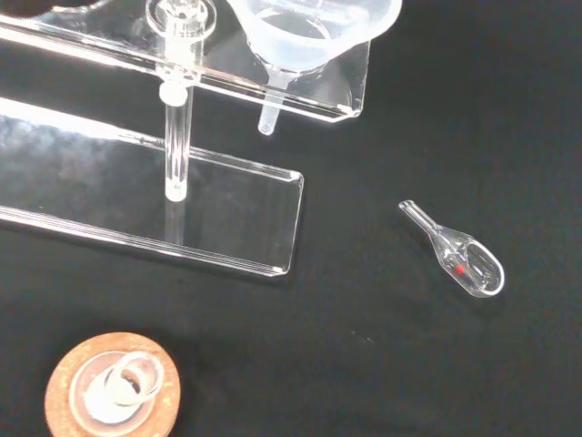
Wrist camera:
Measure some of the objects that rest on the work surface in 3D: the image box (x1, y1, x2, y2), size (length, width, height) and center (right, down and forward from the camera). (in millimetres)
1. small glass funnel: [399, 200, 505, 298], [106, 32, 21], [133, 24, 470] mm

